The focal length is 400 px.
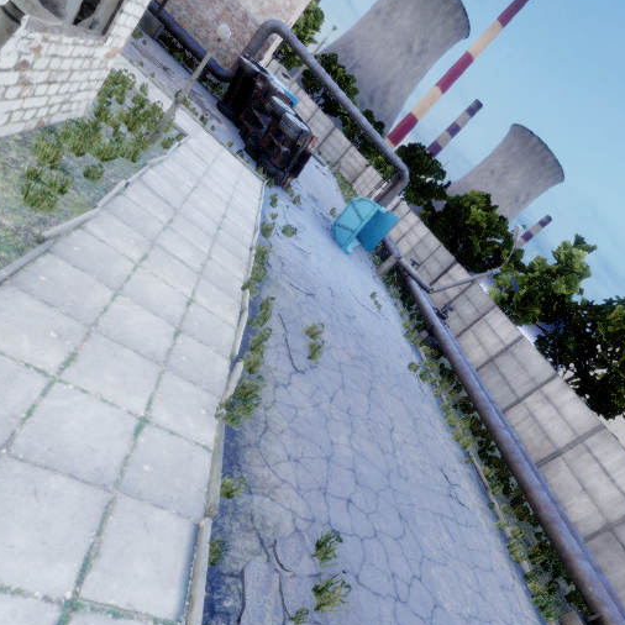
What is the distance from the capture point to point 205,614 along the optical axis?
3.63 metres

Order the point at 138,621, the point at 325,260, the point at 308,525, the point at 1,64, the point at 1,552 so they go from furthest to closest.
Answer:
1. the point at 325,260
2. the point at 1,64
3. the point at 308,525
4. the point at 138,621
5. the point at 1,552

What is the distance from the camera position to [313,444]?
6798mm

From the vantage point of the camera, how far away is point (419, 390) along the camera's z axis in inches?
527

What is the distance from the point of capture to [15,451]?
3.63 m

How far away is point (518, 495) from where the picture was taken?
1246 centimetres

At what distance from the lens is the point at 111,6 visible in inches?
307

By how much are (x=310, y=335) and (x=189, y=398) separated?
465 centimetres

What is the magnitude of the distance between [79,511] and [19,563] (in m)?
0.58

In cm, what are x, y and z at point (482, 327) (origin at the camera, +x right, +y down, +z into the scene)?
(906, 86, 2036)

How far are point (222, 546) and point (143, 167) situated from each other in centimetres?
851

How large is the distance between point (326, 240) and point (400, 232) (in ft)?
55.5

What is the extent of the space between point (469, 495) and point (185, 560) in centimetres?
869

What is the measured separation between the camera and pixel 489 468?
1257cm

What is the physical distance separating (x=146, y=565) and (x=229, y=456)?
1778 millimetres

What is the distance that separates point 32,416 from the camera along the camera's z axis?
3956 mm

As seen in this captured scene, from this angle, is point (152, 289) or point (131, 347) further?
point (152, 289)

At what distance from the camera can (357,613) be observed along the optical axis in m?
4.72

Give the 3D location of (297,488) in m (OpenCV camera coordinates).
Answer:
(-0.22, 2.64, 5.72)

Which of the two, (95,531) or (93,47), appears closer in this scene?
(95,531)

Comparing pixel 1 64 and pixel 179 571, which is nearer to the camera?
pixel 179 571

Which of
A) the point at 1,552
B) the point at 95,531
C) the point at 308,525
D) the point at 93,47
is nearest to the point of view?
the point at 1,552

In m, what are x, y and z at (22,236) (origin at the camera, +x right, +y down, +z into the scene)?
(-3.80, -0.97, 5.63)
